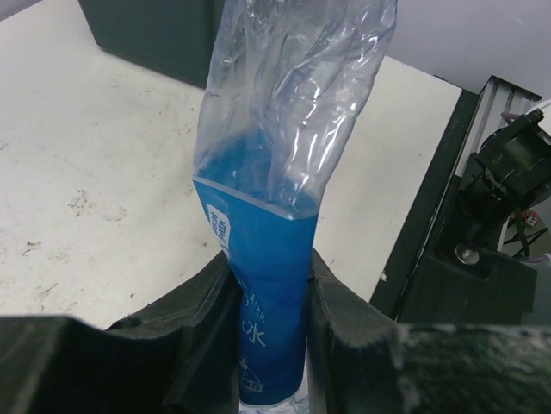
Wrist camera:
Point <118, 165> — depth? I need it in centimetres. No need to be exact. About 48cm.
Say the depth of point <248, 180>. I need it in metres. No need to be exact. About 0.10m.
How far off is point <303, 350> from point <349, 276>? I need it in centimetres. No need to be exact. About 32cm.
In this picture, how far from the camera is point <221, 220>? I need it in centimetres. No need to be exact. About 10cm.
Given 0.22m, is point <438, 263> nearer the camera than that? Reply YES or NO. NO.
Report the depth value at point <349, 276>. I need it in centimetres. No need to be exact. About 43cm.
